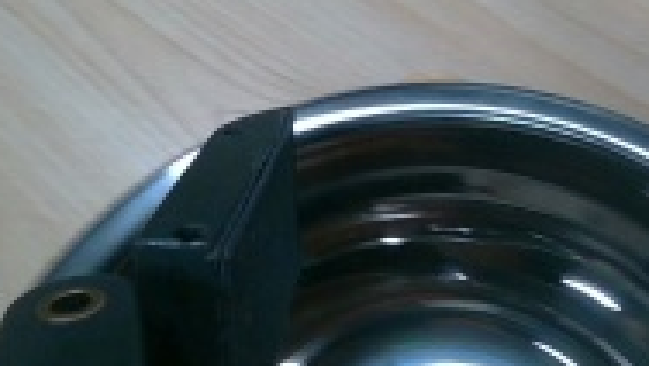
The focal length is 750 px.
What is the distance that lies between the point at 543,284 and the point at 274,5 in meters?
0.105

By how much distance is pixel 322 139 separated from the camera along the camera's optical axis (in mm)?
123

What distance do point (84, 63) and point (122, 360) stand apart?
0.151m

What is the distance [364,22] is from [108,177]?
0.073 m

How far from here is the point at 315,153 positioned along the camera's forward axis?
0.401 ft

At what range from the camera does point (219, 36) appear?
19.8cm

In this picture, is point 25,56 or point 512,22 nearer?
point 512,22

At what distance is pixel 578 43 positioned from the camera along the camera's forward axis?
0.583 feet

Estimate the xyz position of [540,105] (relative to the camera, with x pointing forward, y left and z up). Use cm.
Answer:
(11.7, -3.5, 1.3)

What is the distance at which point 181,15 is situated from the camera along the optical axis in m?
0.203

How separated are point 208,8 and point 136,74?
0.026m

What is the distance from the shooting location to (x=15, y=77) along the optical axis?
203mm

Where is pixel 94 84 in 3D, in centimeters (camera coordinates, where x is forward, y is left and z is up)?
(19.8, 5.8, 2.6)

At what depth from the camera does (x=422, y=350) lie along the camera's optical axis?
0.140m

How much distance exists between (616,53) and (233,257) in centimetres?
13.4

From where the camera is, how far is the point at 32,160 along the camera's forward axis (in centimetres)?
19.1

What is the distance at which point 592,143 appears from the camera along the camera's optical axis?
98 millimetres

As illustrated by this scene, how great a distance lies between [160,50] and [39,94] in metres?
0.032

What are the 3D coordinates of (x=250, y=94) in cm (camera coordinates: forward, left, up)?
(18.8, 1.8, 2.2)
